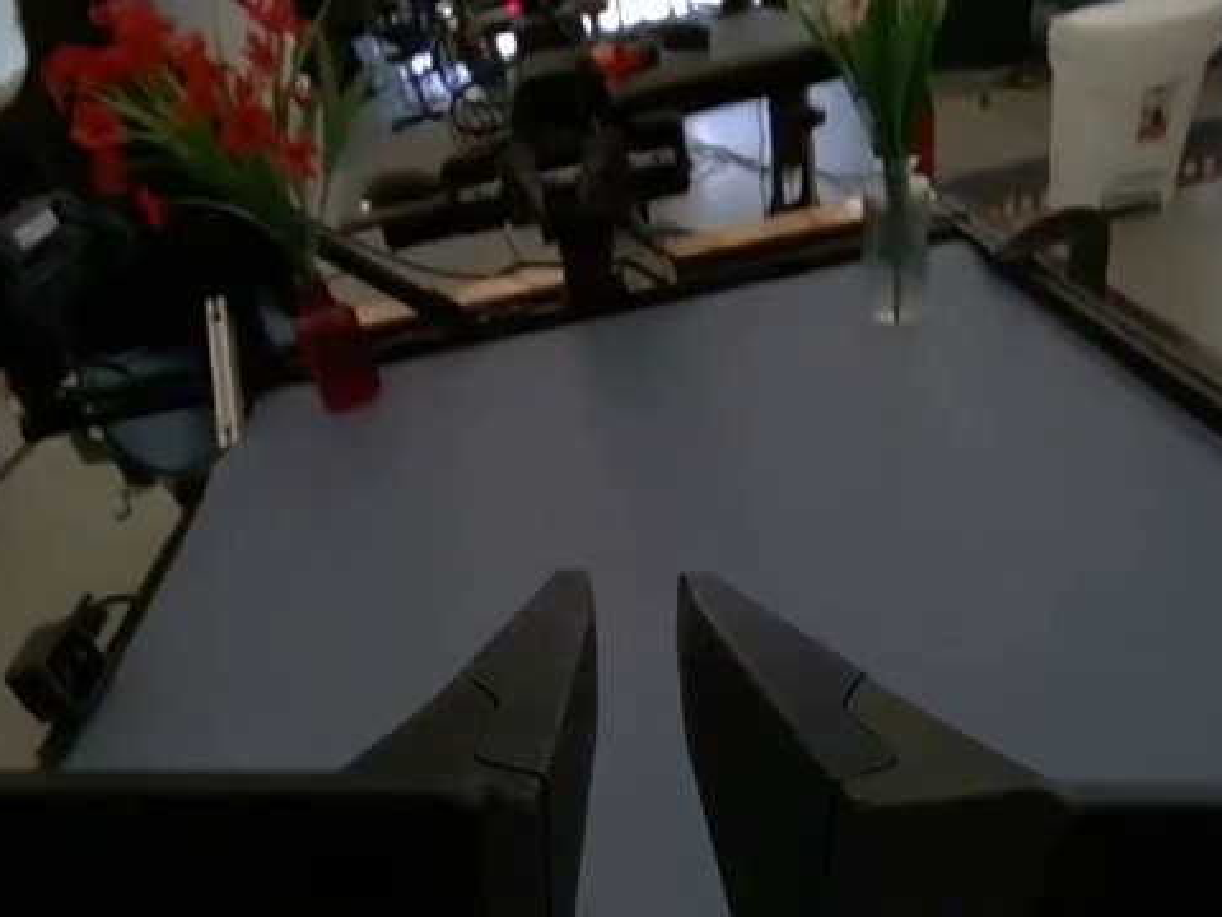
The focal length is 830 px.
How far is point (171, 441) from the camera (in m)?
0.948
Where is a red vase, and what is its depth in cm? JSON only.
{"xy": [332, 340], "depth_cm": 76.5}
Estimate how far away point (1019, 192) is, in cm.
310.3
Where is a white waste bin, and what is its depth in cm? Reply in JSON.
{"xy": [1134, 47], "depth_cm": 245.8}
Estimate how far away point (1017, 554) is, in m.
0.467
